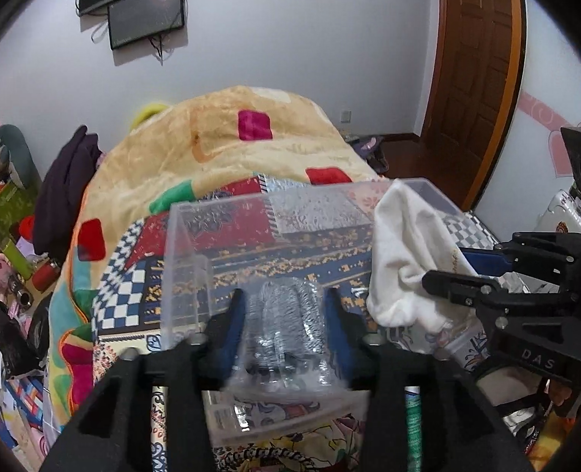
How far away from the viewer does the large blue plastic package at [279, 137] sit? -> Can't see any large blue plastic package.
